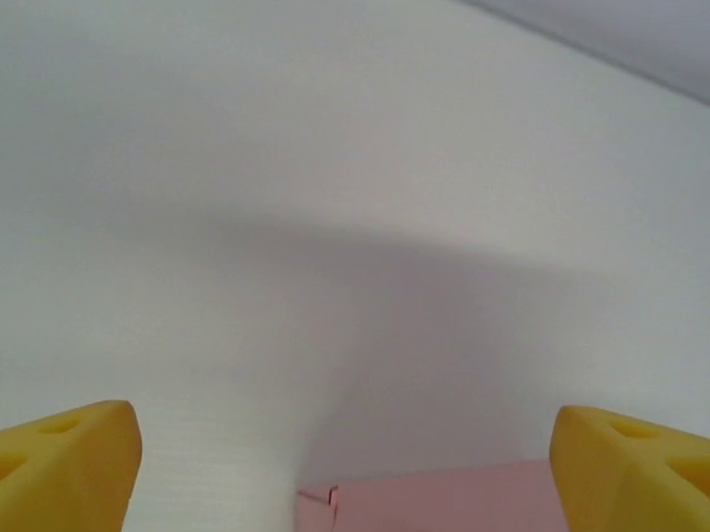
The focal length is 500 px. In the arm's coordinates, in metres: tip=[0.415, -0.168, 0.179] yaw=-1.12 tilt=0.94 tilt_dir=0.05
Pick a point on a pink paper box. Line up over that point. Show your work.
Pink paper box: at (454, 510)
Where the gripper would land: (189, 437)
Offset right in the picture ≈ 0.145 m
Offset up in the picture ≈ -0.037 m
Picture right, in the arm's axes = (cos(yaw), sin(yaw)) = (cos(-1.12), sin(-1.12)) = (0.436, -0.900)
Picture up, in the arm's axes = (-sin(yaw), cos(yaw)) = (0.900, 0.436)
Move = offset right × picture right + offset up × picture up = 0.145 × (0.436, -0.900) + (-0.037) × (0.900, 0.436) = (0.030, -0.147) m
New position = tip + move = (0.415, -0.168) + (0.030, -0.147) = (0.445, -0.315) m
Distance to move = √(0.030² + (-0.147)²) = 0.150 m
Lined up to begin with (within 0.02 m)? 0.150 ≥ 0.02, so no
